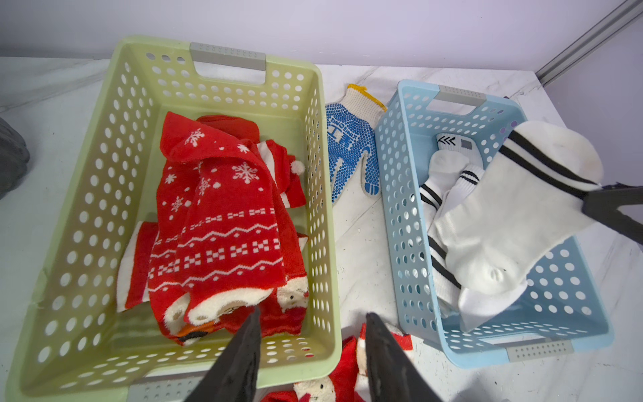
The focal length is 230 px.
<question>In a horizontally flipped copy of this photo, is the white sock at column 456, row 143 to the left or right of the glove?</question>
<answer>left</answer>
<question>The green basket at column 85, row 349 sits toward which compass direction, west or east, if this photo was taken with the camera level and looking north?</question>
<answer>west</answer>
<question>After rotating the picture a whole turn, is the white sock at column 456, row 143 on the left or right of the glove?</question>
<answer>right</answer>
